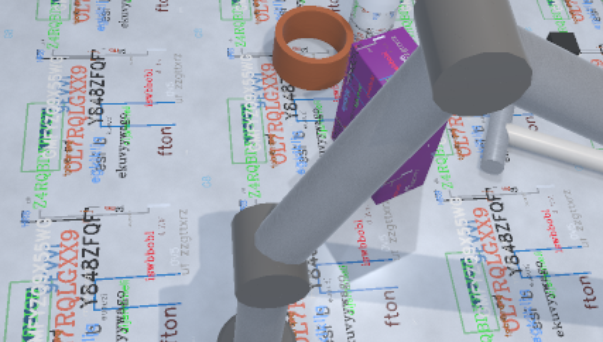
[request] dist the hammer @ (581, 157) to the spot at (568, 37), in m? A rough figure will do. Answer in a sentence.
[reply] They're about 0.18 m apart.
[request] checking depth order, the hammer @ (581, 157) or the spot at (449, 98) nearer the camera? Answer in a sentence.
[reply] The spot at (449, 98) is in front.
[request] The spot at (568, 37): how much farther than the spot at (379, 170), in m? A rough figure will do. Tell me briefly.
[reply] Looks like 0.52 m.
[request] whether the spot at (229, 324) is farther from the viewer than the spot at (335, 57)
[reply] no
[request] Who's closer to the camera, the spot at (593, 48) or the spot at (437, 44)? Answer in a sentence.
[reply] The closer one is the spot at (437, 44).
